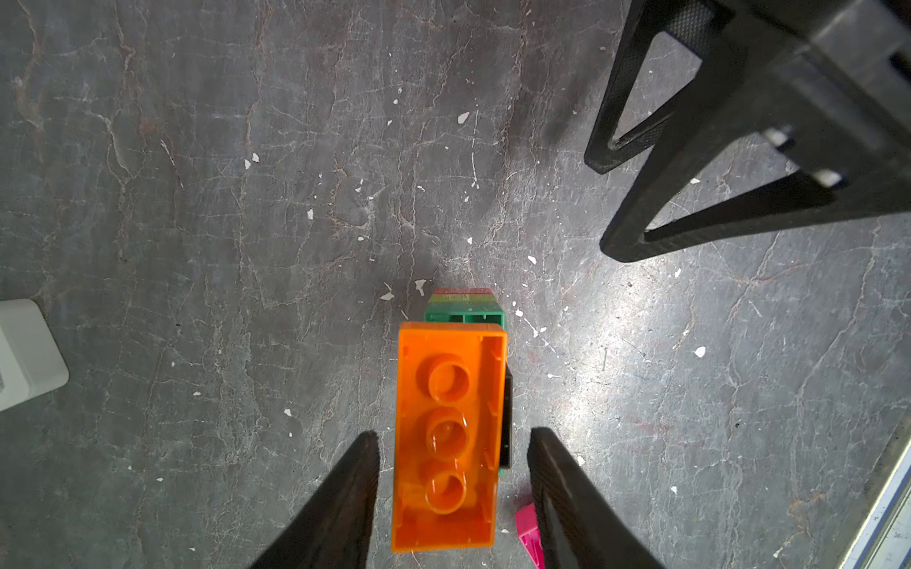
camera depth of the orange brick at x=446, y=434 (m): 0.089
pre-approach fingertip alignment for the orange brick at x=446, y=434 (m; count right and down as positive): (-0.002, -0.010)
